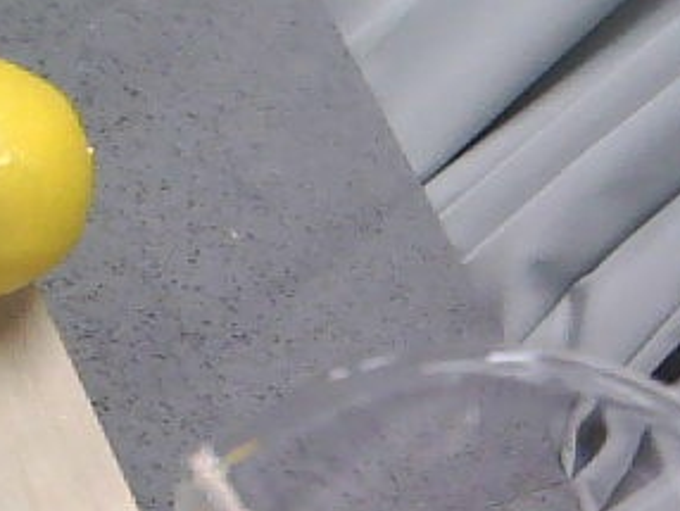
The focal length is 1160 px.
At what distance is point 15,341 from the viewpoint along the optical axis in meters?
0.379

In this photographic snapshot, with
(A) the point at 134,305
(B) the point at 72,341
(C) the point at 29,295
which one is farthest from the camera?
(A) the point at 134,305

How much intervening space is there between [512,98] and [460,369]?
60.4 cm

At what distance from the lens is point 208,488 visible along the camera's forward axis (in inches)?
3.81

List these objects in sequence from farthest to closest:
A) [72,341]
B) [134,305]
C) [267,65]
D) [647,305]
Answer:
[267,65] → [647,305] → [134,305] → [72,341]

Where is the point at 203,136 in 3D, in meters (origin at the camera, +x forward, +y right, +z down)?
(0.565, -0.063, -0.055)

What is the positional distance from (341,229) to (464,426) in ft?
1.661

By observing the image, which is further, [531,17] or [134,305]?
[531,17]

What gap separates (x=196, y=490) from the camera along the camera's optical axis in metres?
0.096

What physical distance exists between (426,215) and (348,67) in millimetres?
107

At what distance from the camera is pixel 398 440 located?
10.3cm

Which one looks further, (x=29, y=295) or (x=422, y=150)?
(x=422, y=150)

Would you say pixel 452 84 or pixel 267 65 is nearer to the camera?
pixel 267 65

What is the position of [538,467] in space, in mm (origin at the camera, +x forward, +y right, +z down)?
(109, 19, 20)

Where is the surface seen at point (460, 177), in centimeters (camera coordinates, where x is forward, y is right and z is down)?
(70.4, 7.2, -4.7)

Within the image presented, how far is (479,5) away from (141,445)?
1.237 ft

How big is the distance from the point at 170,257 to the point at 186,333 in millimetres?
38

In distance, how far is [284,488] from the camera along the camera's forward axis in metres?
0.100

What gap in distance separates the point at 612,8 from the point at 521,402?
0.592m

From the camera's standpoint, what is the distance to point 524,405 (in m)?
0.104

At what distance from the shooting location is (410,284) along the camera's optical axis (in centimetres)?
62.9

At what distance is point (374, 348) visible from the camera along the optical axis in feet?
1.858

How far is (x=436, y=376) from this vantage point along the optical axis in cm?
10.3
